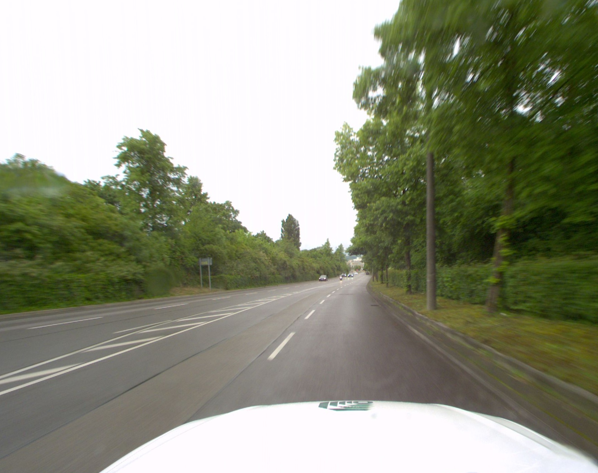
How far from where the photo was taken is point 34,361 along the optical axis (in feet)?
20.8

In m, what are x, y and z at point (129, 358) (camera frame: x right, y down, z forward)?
(-3.18, 2.30, 6.54)

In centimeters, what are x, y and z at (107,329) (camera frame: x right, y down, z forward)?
(-553, 274, 1030)

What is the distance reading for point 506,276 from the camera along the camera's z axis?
23.8 feet

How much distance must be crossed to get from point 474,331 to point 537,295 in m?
1.44

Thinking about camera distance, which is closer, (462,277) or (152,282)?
(462,277)

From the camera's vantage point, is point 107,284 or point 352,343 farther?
point 107,284

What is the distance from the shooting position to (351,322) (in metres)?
10.6

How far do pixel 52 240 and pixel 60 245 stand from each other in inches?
28.7

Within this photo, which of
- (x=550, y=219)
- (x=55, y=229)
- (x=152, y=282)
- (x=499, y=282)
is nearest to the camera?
(x=499, y=282)

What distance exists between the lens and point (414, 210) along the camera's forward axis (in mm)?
16807

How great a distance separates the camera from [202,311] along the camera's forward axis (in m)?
14.6

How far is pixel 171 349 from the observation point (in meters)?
7.25

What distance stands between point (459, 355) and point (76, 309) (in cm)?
1729

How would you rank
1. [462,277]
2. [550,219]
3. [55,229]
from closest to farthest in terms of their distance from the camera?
[462,277]
[550,219]
[55,229]

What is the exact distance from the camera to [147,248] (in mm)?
24519

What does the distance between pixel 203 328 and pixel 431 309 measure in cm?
694

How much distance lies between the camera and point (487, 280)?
7942 mm

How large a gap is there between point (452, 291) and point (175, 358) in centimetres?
947

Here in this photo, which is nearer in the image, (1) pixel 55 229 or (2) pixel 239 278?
(1) pixel 55 229

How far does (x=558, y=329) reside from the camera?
16.3 ft

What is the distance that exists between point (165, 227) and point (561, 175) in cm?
2900

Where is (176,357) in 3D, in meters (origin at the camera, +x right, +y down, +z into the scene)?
(-2.28, 2.27, 6.42)
